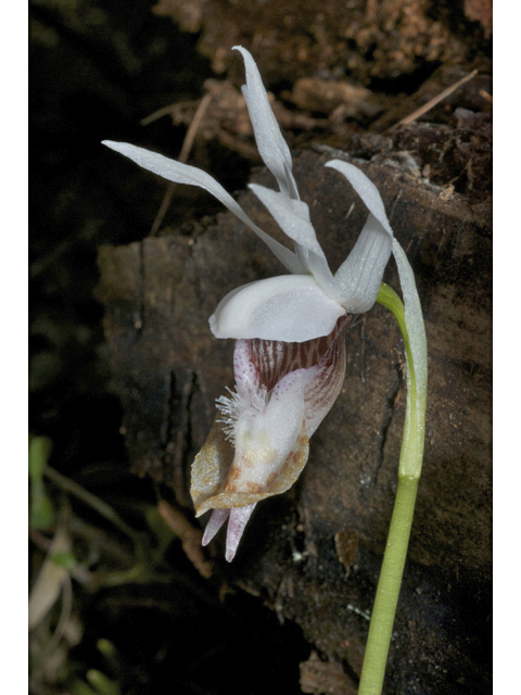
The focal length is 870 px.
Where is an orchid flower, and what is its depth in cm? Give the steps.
Position in the image: (278, 329)
Edge pixels: (230, 559), (252, 60)
Size in pixels = √((252 - 230)² + (559 - 60)²) = 499 px
Real size ≈ 3.9 cm
Distance from the camera = focal length · real size / size in pixels = 870 · 3.9 / 499 = 6.8 cm
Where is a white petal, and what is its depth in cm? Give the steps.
Position in the image: (205, 184)
Edge pixels: (105, 140), (303, 268)
Size in pixels = √((303 - 105)² + (268 - 140)²) = 236 px
Real size ≈ 1.8 cm
Distance from the camera = focal length · real size / size in pixels = 870 · 1.8 / 236 = 6.6 cm
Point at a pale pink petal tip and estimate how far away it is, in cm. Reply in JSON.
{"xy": [237, 529], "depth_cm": 7.0}
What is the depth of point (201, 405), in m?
0.09
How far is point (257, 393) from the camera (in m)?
0.07
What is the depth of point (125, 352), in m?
0.10
